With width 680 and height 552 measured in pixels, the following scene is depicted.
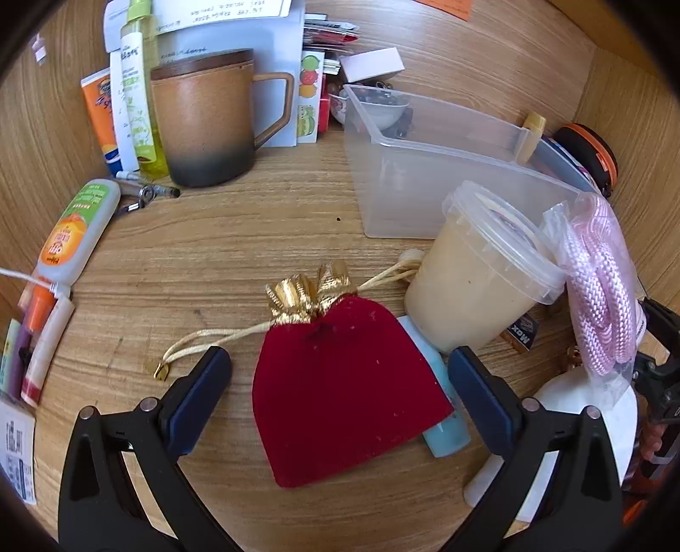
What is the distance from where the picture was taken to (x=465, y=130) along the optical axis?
0.253 m

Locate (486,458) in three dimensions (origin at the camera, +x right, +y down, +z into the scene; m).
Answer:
(0.073, 0.092, 0.090)

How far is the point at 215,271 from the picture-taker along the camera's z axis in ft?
0.477

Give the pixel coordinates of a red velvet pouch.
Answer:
(340, 387)

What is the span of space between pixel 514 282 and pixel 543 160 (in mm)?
290

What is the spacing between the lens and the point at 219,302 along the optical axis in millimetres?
133

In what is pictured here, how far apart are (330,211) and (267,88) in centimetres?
13.7

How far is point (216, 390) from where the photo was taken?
3.57 inches

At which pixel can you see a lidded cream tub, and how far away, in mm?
[476,280], 86 mm

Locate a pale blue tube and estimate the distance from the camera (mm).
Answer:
(446, 437), 90 mm

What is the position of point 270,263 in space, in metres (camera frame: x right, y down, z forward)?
(-0.042, -0.007, 0.154)

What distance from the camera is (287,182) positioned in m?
0.211

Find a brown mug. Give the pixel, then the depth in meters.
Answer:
(204,123), 0.152 meters

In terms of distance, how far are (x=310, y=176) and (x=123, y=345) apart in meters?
0.197

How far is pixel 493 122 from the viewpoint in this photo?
0.241 metres

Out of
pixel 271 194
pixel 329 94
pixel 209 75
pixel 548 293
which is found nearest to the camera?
pixel 548 293

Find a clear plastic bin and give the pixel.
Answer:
(425, 178)

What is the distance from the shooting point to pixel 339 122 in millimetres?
311

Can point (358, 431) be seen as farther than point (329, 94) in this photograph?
No

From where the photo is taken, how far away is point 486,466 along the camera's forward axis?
0.265 feet

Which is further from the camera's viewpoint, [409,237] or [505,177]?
[409,237]
